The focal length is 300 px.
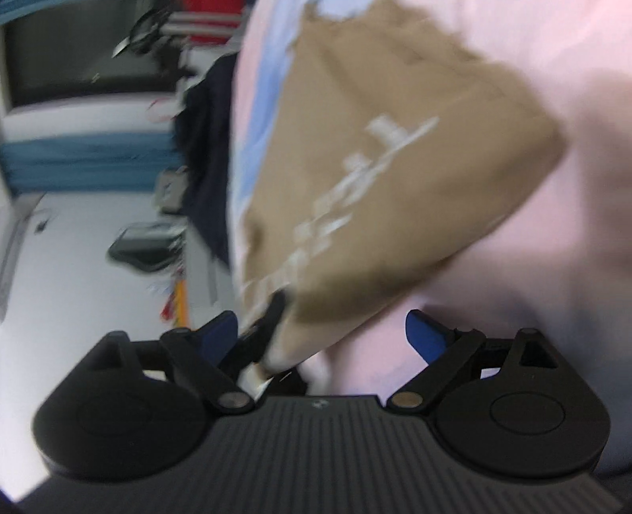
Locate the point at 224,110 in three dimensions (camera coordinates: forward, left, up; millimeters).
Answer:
(590, 209, 329)

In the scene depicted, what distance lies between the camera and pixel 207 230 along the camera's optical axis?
0.65m

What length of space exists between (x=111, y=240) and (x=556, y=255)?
7.272 ft

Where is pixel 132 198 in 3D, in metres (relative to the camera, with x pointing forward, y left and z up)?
(1.956, 1.436, 0.445)

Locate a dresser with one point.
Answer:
(199, 270)

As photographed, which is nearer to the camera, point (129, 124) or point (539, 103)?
point (539, 103)

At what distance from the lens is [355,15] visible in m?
0.18

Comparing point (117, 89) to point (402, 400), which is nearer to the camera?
point (402, 400)

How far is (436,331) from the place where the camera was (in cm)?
9.8

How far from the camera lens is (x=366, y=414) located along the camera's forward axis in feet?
0.18

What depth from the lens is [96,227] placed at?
1.69 metres

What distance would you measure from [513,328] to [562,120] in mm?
87

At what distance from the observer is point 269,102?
1.087 feet

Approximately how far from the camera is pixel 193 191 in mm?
641

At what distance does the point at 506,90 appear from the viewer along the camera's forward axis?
9.0 cm

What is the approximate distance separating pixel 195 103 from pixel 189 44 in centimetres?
57.5

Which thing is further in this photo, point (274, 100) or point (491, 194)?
point (274, 100)

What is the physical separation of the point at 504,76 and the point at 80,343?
199.1cm
